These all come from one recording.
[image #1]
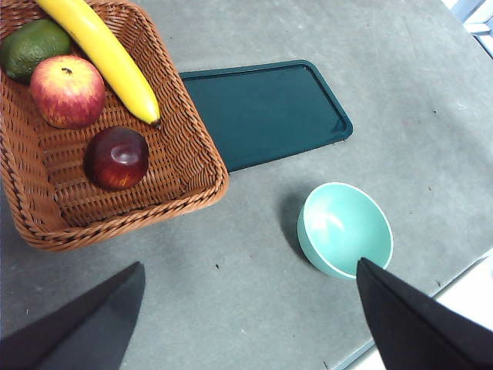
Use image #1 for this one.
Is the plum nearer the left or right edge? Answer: Left
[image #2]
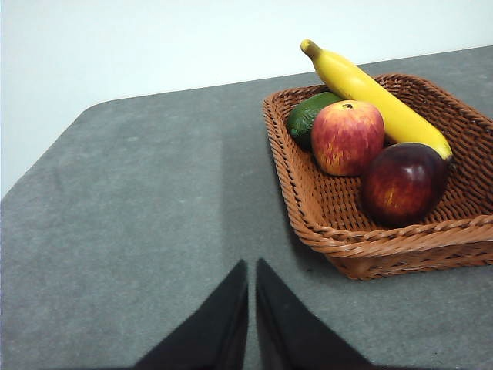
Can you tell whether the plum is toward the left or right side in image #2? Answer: Right
